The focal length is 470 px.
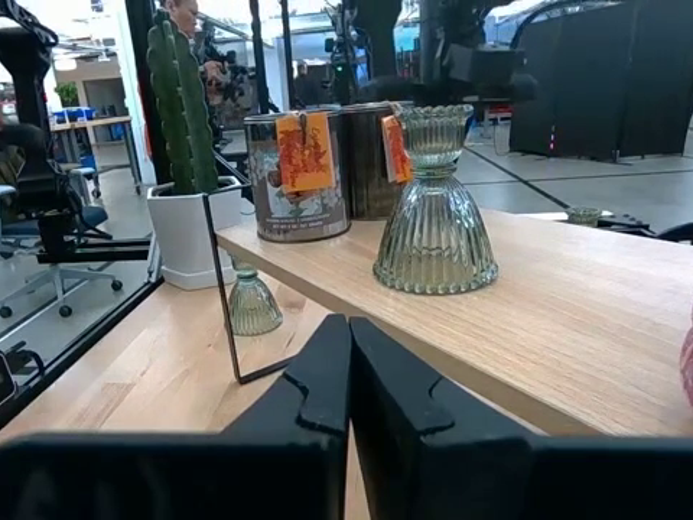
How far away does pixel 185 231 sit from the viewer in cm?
63.3

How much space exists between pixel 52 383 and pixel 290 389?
0.489 meters

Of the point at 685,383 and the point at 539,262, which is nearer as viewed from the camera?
the point at 685,383

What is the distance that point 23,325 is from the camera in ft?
7.440

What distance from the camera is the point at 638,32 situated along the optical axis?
4.385 metres

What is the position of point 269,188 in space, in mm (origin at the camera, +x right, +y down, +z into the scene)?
(-55, -50, 327)

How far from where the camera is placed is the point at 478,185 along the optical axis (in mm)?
4493

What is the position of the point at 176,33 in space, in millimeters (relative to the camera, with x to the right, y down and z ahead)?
(-216, -287, 576)

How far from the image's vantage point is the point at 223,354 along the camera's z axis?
0.485 metres

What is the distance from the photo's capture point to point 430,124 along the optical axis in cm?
23.8

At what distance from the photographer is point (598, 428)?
5.89 inches

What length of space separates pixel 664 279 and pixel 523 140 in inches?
221.17

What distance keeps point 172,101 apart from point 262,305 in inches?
11.59

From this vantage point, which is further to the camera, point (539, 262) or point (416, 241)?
point (539, 262)

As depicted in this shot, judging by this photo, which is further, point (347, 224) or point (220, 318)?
point (220, 318)

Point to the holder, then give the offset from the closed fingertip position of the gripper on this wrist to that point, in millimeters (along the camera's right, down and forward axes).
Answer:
(433, 210), offset (44, -45, 143)

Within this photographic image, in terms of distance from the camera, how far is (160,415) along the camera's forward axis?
39.2cm

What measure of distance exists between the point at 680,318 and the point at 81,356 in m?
0.534

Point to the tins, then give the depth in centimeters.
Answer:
(298, 175), 31.8 centimeters
